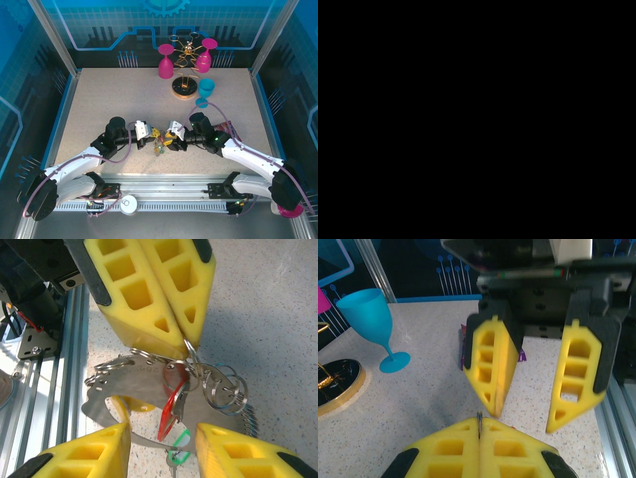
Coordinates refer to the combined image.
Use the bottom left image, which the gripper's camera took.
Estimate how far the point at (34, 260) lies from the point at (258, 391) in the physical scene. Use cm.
About 28.8 cm
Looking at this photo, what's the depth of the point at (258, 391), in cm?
About 27.7 cm
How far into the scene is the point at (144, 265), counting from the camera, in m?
About 0.075 m
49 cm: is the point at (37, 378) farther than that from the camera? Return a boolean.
False
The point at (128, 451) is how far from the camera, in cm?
About 9.3 cm
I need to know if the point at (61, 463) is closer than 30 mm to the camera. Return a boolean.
False
